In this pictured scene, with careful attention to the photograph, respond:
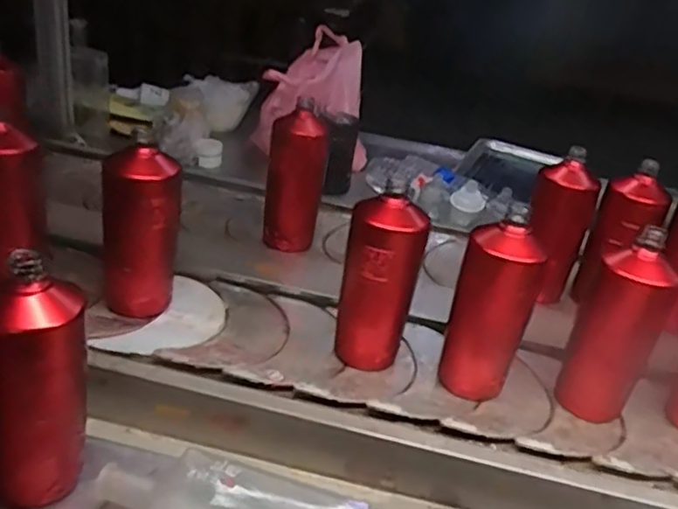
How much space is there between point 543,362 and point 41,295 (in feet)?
1.903

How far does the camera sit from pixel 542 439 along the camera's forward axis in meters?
0.658

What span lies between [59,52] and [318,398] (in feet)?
3.232

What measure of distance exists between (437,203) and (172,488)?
728 mm

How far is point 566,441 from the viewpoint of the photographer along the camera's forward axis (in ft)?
2.173

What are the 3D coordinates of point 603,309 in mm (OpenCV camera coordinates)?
(273, 56, 678)

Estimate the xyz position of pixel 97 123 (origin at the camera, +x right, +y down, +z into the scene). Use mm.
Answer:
(-498, -269, 1355)

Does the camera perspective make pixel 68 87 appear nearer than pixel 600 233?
No

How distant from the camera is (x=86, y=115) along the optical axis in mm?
1340

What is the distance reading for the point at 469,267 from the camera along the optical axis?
0.668 meters

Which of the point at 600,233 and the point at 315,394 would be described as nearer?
the point at 315,394

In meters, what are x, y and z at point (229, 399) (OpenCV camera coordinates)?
(-0.101, 0.134, 0.608)

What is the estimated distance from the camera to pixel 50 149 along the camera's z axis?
0.905m

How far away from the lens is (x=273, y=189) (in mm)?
929

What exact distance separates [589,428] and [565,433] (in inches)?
1.42

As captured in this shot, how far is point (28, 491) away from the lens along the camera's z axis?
0.514m

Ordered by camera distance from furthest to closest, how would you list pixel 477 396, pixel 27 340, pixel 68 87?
pixel 68 87 → pixel 477 396 → pixel 27 340

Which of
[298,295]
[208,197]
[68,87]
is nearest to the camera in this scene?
[298,295]

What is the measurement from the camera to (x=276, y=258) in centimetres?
96.6

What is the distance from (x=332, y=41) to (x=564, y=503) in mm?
1153

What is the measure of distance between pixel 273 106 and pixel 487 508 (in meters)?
0.981

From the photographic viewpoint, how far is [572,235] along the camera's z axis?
89.0 cm

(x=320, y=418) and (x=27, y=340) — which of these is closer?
(x=27, y=340)
